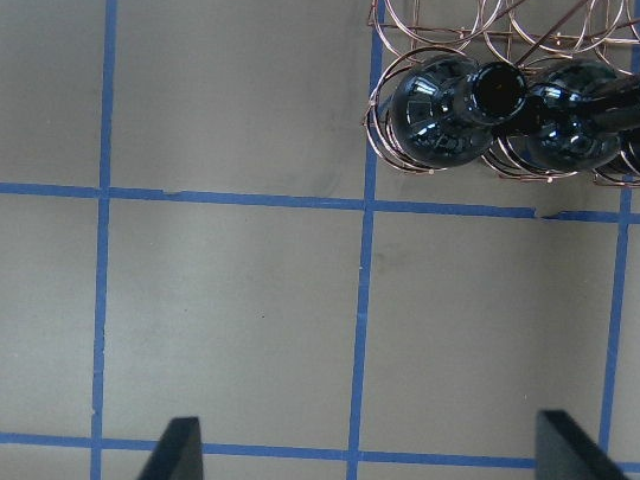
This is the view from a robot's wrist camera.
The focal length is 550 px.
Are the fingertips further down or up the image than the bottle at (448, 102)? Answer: Down.
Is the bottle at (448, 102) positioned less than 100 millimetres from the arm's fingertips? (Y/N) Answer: N.
